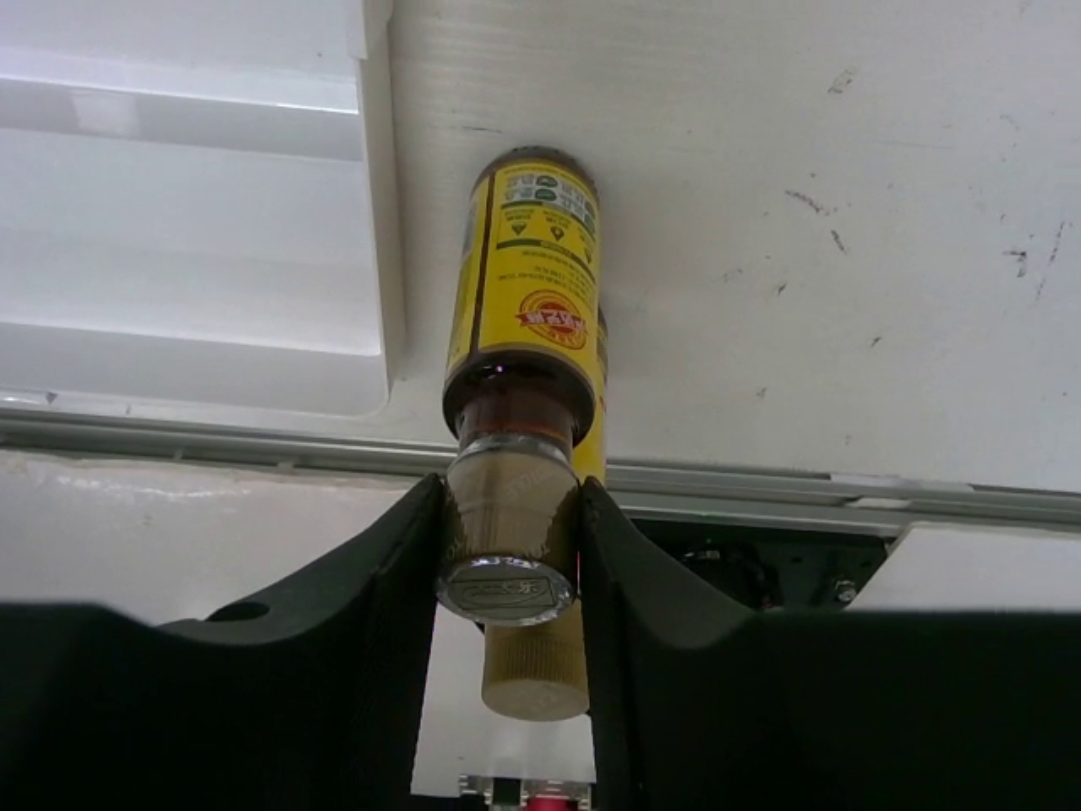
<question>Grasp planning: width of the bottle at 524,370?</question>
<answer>3.6 cm</answer>
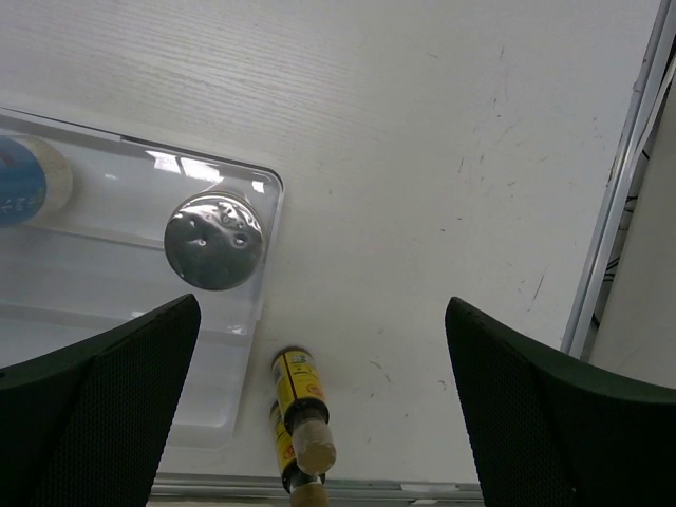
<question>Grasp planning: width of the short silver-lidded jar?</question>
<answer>5.6 cm</answer>
